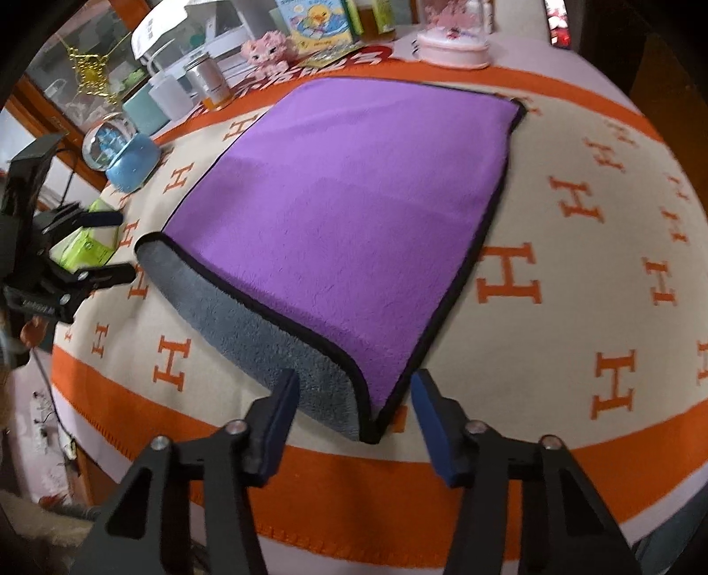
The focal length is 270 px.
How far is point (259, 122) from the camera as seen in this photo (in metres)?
0.265

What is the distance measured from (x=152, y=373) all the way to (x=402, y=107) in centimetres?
35.4

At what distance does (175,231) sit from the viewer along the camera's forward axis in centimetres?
23.4

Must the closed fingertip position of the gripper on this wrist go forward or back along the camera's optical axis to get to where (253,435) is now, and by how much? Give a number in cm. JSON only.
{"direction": "back", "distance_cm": 5.6}

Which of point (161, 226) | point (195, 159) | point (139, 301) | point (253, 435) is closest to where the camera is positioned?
point (253, 435)

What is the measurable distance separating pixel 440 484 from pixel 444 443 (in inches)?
3.40

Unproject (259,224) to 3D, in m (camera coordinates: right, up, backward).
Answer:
(-0.078, 0.065, -0.206)

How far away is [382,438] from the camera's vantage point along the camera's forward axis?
14.5 centimetres

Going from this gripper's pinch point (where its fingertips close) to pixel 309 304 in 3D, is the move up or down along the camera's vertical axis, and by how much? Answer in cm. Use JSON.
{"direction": "up", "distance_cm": 3.6}

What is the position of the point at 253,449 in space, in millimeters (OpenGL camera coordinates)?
(-31, -44, -69)

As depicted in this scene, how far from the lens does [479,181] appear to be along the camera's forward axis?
0.175 meters

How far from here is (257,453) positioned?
6.8 centimetres

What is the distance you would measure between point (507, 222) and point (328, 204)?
135 millimetres

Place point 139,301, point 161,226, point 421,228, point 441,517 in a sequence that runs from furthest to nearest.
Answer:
point 161,226
point 139,301
point 421,228
point 441,517

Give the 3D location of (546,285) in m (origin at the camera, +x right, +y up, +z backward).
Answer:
(0.128, 0.012, -0.149)

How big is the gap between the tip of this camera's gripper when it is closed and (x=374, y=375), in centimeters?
2.6

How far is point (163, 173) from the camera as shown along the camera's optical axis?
0.300 meters

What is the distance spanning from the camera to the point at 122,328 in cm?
22.3

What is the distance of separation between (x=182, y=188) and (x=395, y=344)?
1.034ft

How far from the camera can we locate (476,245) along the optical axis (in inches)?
6.44

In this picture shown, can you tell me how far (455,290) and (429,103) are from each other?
0.205 metres

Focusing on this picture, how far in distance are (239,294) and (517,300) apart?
0.604 feet

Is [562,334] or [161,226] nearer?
[562,334]

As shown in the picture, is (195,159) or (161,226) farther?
(195,159)

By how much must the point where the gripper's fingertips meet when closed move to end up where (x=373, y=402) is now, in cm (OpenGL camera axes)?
(0.9, -2.0, -1.9)

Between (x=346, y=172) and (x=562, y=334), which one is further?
(x=346, y=172)

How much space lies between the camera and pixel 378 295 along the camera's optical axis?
167 mm
